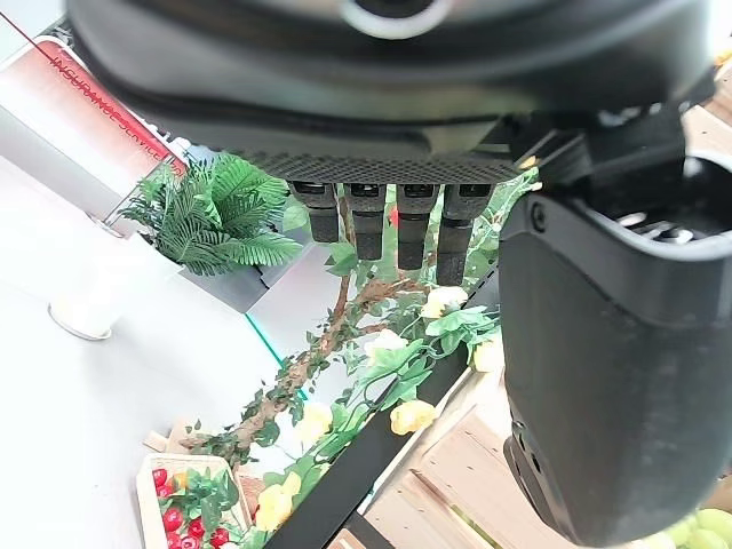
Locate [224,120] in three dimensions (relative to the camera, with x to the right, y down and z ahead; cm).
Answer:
(-2.6, -2.7, 5.7)

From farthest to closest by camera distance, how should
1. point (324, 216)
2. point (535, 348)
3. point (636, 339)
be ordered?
point (324, 216)
point (535, 348)
point (636, 339)

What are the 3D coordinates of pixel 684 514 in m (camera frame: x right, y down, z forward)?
(0.063, 0.048, 0.072)

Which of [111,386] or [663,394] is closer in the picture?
[663,394]

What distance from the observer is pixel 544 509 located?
9.9 centimetres

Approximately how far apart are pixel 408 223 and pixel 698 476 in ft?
0.38

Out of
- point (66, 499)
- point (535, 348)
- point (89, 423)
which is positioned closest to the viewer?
point (535, 348)

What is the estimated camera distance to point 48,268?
154.9 cm

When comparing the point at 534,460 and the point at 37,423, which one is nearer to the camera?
the point at 534,460

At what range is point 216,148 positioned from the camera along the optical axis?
63 millimetres

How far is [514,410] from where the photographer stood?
10.2 cm

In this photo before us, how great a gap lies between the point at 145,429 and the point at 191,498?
42.4 centimetres

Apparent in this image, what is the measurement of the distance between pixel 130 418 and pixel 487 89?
164.0 cm

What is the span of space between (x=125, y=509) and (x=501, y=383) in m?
1.22

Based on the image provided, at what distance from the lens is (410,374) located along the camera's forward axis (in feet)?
0.77

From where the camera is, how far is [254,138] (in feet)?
0.20

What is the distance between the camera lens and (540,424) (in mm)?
87

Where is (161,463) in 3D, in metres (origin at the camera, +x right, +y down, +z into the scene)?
(-0.679, 0.545, 1.066)

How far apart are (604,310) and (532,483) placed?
6.9cm

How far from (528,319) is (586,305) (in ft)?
0.06

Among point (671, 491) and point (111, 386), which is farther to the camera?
point (111, 386)

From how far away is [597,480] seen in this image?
7.5 centimetres

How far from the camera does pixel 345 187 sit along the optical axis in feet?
0.38
